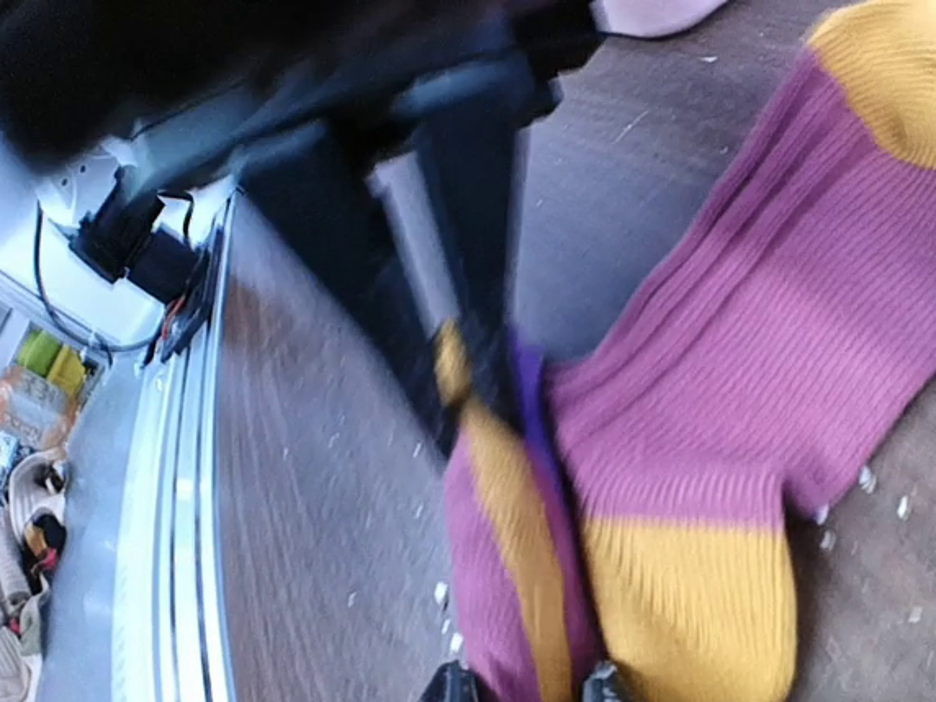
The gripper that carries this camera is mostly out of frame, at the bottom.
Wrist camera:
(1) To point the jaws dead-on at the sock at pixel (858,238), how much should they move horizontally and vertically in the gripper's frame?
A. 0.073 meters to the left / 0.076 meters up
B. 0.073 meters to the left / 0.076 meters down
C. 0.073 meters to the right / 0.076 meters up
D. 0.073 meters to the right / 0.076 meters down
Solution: C
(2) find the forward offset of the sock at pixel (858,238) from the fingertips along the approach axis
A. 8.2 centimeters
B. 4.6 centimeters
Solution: B
